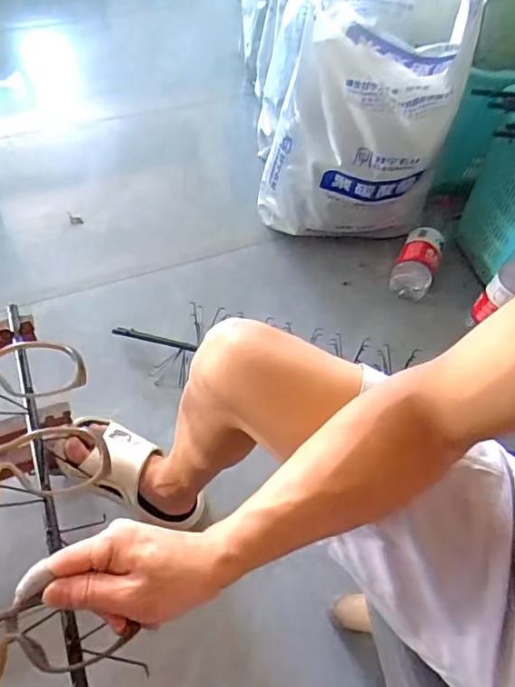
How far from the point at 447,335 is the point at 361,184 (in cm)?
35.3

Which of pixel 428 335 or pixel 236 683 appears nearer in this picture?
pixel 236 683

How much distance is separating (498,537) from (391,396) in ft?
0.54

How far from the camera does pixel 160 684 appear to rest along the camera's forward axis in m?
0.69

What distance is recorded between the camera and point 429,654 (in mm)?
453

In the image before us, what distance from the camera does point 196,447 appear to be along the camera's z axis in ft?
1.96

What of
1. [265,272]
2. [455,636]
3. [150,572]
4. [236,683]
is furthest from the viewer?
[265,272]

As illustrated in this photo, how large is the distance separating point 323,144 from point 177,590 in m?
0.82

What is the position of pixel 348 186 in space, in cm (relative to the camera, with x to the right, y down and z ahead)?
(17.5, -30.2, 101.0)

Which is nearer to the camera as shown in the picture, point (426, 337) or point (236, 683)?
point (236, 683)

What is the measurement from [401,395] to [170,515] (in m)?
0.52

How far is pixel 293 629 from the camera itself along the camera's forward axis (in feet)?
2.46

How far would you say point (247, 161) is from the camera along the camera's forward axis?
1.50 metres

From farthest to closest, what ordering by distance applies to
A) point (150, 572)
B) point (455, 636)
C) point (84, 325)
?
point (84, 325) → point (455, 636) → point (150, 572)

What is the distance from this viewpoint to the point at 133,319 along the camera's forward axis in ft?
3.47

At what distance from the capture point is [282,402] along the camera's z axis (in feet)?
1.48

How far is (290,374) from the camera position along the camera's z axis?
456mm

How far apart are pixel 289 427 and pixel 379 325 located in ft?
2.25

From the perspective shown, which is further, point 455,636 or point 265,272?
point 265,272

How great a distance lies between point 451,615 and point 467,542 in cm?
6.3

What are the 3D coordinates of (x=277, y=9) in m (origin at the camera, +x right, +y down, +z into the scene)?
(0.057, -0.968, 1.519)

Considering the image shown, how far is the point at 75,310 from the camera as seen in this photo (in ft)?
3.46

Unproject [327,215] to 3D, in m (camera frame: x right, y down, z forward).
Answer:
(0.145, -0.265, 1.086)
